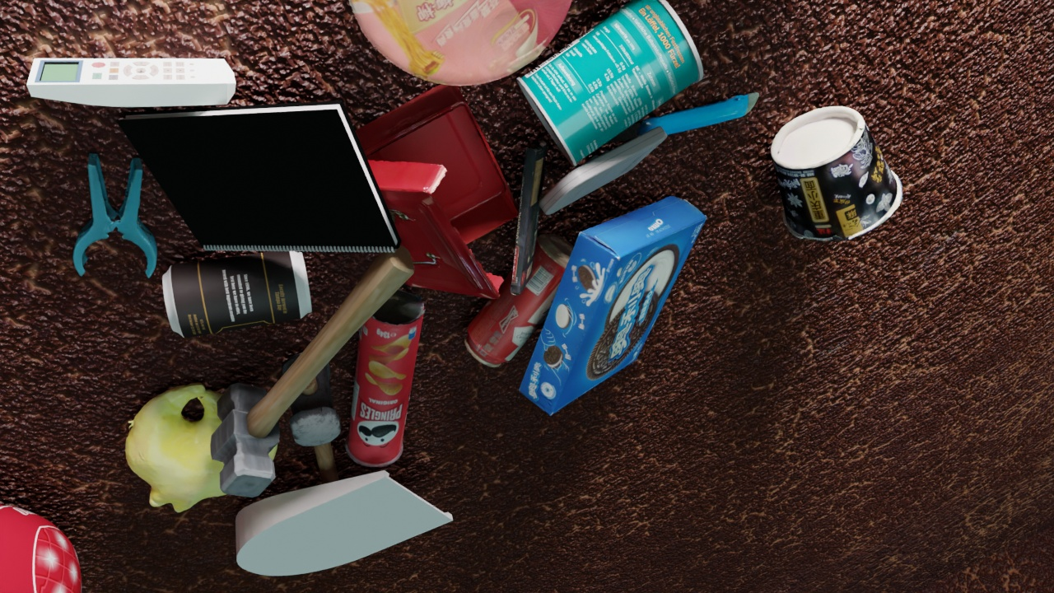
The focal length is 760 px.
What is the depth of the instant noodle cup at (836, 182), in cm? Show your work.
Edge pixels: (836, 106), (836, 240)
Real span parallel to the image plane ≈ 15.8 cm
Span in pixels = 240 - 106 = 134 px
Distance from the camera = focal length * real span / span in pixels = 760 * 15.8 / 134 = 89.6 cm
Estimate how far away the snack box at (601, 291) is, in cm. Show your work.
Edge pixels: (656, 201), (550, 414)
Real span parallel to the image plane ≈ 28.2 cm
Span in pixels = sqrt((656 - 550)^2 + (414 - 201)^2) = 238 px
Distance from the camera = focal length * real span / span in pixels = 760 * 28.2 / 238 = 90.1 cm
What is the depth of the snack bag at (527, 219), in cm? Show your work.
Edge pixels: (535, 147), (519, 294)
Real span parallel to the image plane ≈ 15.3 cm
Span in pixels = sqrt((535 - 519)^2 + (294 - 147)^2) = 148 px
Distance from the camera = focal length * real span / span in pixels = 760 * 15.3 / 148 = 78.6 cm
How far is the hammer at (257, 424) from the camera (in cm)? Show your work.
Edge pixels: (400, 248), (233, 494)
Real span parallel to the image plane ≈ 29.6 cm
Span in pixels = sqrt((400 - 233)^2 + (494 - 248)^2) = 297 px
Distance from the camera = focal length * real span / span in pixels = 760 * 29.6 / 297 = 75.7 cm
